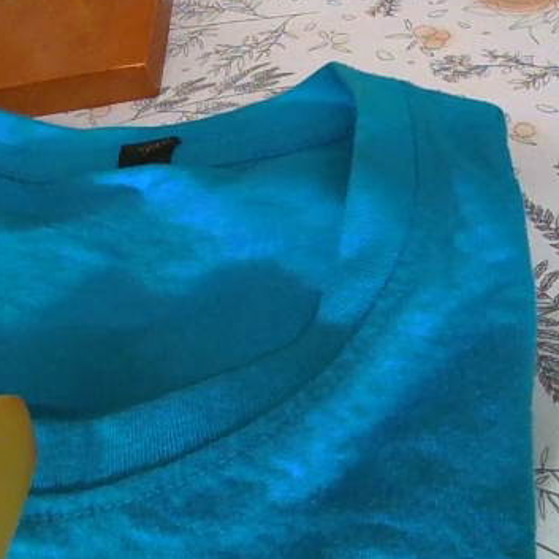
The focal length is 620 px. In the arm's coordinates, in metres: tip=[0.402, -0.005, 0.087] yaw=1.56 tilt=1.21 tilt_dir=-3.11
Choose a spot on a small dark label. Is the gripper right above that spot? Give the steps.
Small dark label: pixel (151, 152)
Spot straight below the gripper: (359, 495)
Error right in the picture ≈ -0.061 m
Error up in the picture ≈ 0.105 m
Picture right, in the arm's axes = (cos(yaw), sin(yaw)) = (cos(1.56), sin(1.56)) = (0.011, 1.000)
Picture up, in the arm's axes = (-sin(yaw), cos(yaw)) = (-1.000, 0.011)
Move = error right × picture right + error up × picture up = -0.061 × (0.011, 1.000) + 0.105 × (-1.000, 0.011) = (-0.106, -0.060) m
New position = tip + move = (0.402, -0.005) + (-0.106, -0.060) = (0.296, -0.065) m
Distance to move = √((-0.106)² + (-0.060)²) = 0.122 m
Lined up (within 0.02 m)? 0.122 ≥ 0.02, so no
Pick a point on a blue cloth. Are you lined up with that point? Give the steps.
Blue cloth: pixel (263, 338)
Spot straight below the gripper: (359, 495)
Error right in the picture ≈ -0.020 m
Error up in the picture ≈ 0.037 m
Picture right, in the arm's axes = (cos(yaw), sin(yaw)) = (cos(1.56), sin(1.56)) = (0.011, 1.000)
Picture up, in the arm's axes = (-sin(yaw), cos(yaw)) = (-1.000, 0.011)
Move = error right × picture right + error up × picture up = -0.020 × (0.011, 1.000) + 0.037 × (-1.000, 0.011) = (-0.037, -0.020) m
New position = tip + move = (0.402, -0.005) + (-0.037, -0.020) = (0.365, -0.025) m
Distance to move = √((-0.037)² + (-0.020)²) = 0.042 m
Lined up (within 0.02 m)? 0.042 ≥ 0.02, so no
